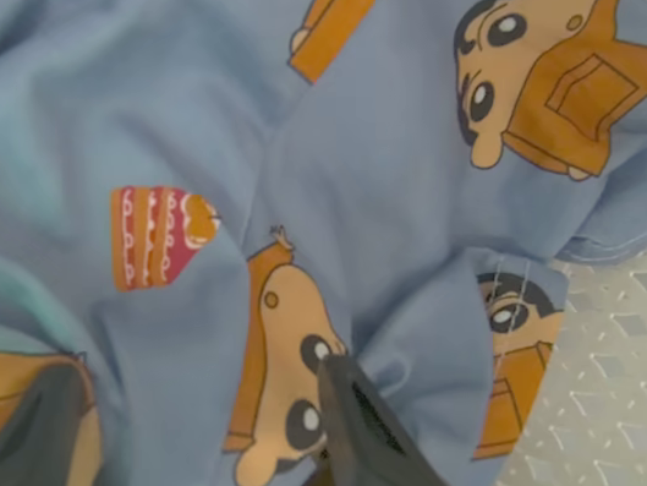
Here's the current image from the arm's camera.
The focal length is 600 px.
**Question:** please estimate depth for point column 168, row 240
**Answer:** about 9.8 cm

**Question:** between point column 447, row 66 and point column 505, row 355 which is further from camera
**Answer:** point column 505, row 355

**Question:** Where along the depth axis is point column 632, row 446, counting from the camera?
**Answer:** about 17.0 cm

